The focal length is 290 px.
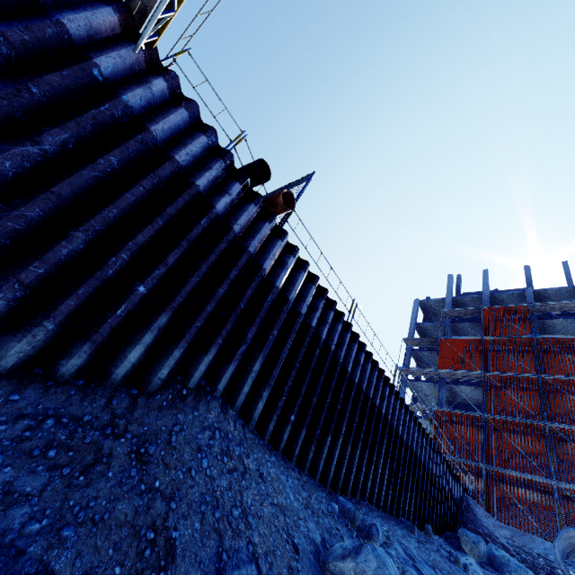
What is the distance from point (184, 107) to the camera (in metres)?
5.00

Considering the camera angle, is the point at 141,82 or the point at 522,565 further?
the point at 522,565

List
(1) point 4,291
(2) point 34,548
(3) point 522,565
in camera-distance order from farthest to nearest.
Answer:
(3) point 522,565 → (1) point 4,291 → (2) point 34,548

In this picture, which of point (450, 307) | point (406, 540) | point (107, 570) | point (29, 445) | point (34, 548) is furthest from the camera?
point (450, 307)

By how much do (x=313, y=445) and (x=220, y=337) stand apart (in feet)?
11.5

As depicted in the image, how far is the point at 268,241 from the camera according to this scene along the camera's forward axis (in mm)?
6363

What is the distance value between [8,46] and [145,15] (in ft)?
6.86

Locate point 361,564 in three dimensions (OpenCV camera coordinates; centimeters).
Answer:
(87, 324, 336)

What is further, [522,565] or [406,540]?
[522,565]

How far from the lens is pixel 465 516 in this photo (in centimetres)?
1378

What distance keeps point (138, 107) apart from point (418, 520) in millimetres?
14400

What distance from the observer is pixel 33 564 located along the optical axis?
1.97 metres

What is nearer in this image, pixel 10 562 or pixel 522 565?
pixel 10 562

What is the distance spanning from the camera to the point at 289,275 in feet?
22.2

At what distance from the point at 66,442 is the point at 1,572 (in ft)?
3.35

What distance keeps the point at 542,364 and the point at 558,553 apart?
19.9 meters

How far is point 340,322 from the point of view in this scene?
26.1ft

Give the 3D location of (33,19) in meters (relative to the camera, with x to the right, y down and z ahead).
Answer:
(-3.16, -3.34, 3.58)

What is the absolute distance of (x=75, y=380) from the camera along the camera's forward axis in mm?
3402

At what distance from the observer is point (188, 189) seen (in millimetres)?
4852

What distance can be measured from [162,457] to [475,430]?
28.6m

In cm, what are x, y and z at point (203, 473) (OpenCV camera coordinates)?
(-102, 226, 349)

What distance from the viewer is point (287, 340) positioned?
623cm
